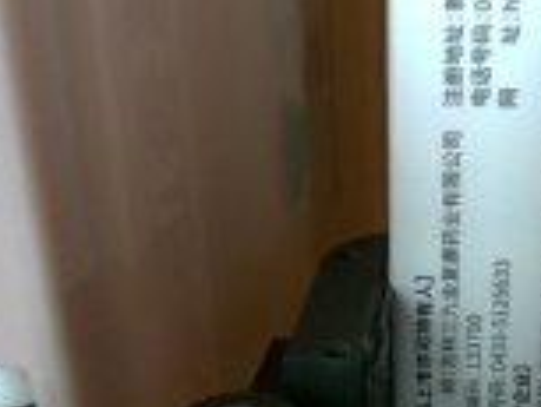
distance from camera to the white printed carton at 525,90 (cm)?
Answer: The camera is 7.4 centimeters from the white printed carton at 525,90.
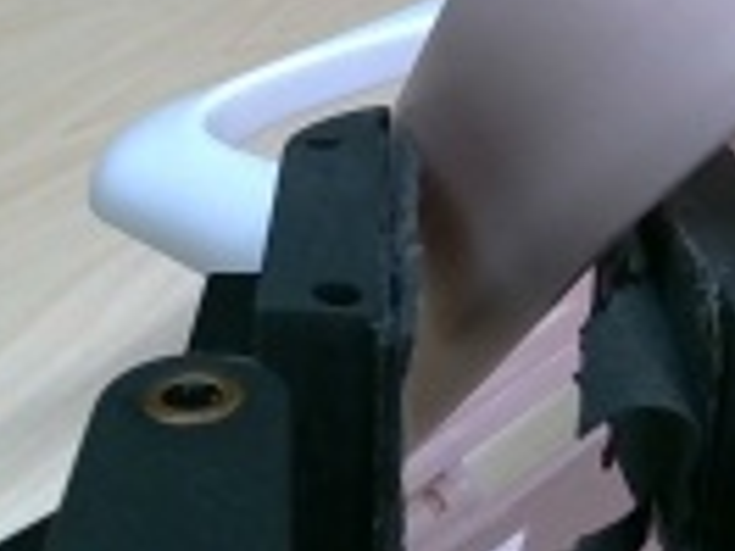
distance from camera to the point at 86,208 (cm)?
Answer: The camera is 41.8 centimeters from the point at 86,208.
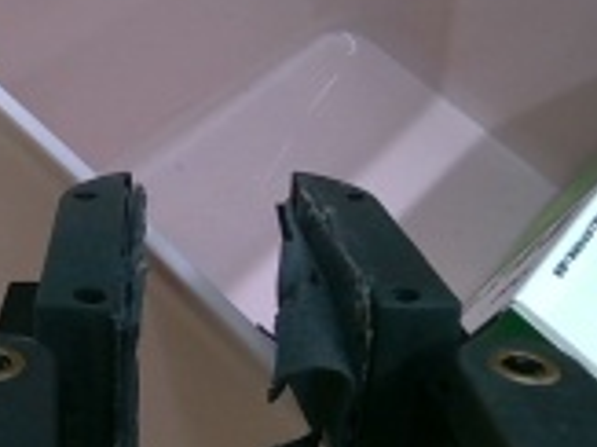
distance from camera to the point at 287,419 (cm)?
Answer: The camera is 9.3 centimeters from the point at 287,419.
